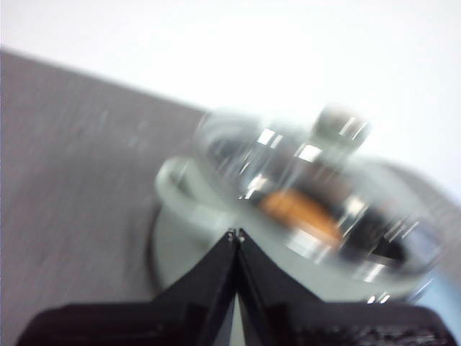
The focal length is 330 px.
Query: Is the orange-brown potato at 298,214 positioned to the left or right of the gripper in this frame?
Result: Right.
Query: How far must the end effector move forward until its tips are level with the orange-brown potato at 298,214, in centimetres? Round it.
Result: 19 centimetres.
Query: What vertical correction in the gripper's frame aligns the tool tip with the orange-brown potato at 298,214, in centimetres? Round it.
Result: Down: 9 centimetres.
